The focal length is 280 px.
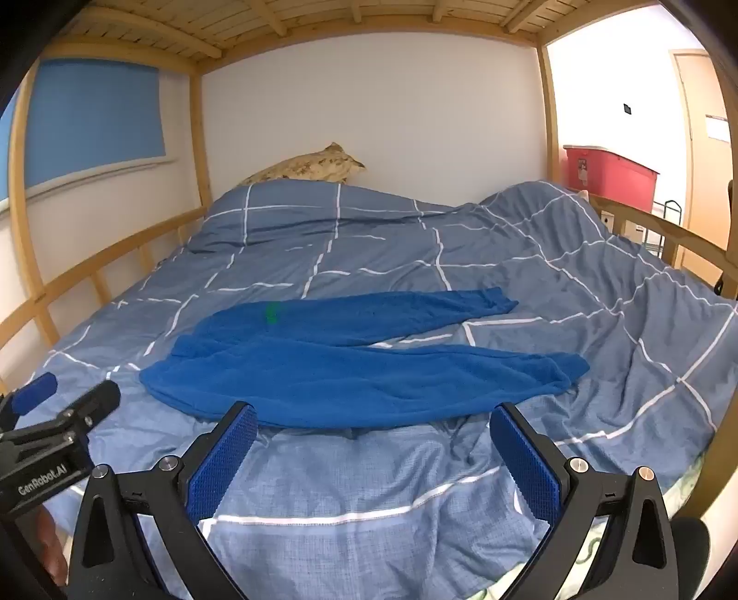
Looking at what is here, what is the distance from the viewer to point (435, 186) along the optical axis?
1254 millimetres

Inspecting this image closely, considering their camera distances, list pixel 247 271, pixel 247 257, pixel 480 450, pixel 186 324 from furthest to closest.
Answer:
pixel 247 257 > pixel 247 271 > pixel 186 324 > pixel 480 450

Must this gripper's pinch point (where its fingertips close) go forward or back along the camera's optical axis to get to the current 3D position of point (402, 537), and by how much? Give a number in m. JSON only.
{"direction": "forward", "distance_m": 0.040}

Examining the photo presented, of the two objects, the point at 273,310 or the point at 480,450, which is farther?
the point at 273,310

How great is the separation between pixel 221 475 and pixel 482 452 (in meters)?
0.240

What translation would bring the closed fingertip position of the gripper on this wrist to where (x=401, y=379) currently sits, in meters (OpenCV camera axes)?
(0.034, 0.040, 0.219)

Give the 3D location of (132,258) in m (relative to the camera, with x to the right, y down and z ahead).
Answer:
(-0.973, -0.238, 0.823)

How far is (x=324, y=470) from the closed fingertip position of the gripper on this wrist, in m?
0.151

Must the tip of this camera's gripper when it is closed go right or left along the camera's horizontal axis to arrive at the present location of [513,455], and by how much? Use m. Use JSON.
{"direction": "right", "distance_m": 0.048}

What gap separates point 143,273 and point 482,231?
4.318 feet

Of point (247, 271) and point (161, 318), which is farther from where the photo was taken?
point (247, 271)

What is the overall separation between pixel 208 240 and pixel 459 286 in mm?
898

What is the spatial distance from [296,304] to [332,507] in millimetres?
419

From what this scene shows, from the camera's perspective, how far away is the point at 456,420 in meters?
0.296

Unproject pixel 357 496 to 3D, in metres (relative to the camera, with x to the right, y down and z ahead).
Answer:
(-0.013, 0.147, 0.202)

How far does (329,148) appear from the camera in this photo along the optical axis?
115.8cm

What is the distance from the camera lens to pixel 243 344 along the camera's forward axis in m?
0.428

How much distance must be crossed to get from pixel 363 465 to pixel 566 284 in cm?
58.4

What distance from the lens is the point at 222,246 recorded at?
35.90 inches

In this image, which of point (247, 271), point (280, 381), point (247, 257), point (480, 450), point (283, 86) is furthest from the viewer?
point (283, 86)

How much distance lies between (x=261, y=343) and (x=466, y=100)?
1.417m

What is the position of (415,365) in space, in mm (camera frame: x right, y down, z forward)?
(55, 63, 368)

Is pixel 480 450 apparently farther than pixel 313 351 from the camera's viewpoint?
No

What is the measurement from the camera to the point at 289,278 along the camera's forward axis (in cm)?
65.2

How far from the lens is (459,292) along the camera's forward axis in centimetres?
55.8

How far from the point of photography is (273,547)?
0.159 m

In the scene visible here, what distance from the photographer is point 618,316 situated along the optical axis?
1.229 feet
